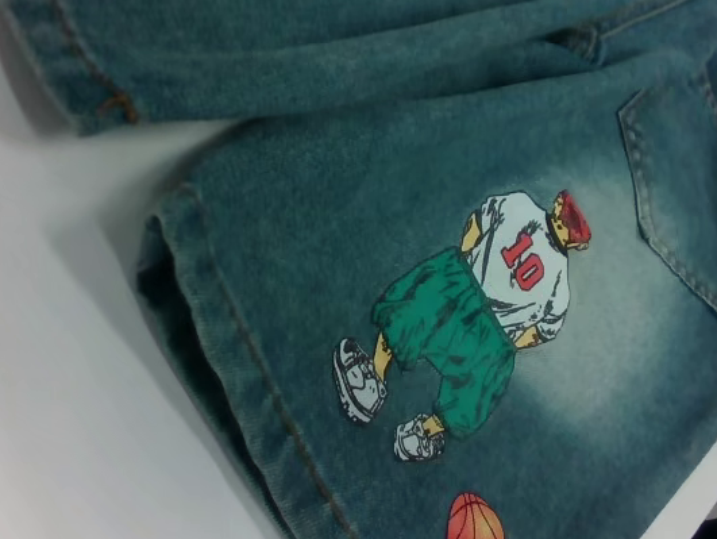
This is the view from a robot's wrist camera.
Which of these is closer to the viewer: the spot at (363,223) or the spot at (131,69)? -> The spot at (131,69)
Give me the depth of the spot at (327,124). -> 25.0 cm
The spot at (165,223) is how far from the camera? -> 20.0 cm
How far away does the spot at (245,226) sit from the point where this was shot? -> 22.3 cm
